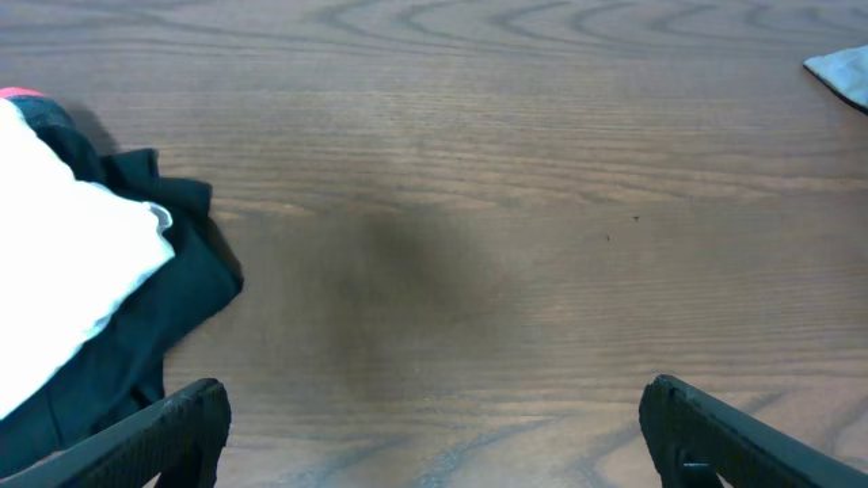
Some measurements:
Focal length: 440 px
The fingertips would draw even with the gathered white cloth at pixel x=86, y=248 after a forward move of 15.7 centimeters.
The gathered white cloth at pixel x=86, y=248 lies to the gripper's left.
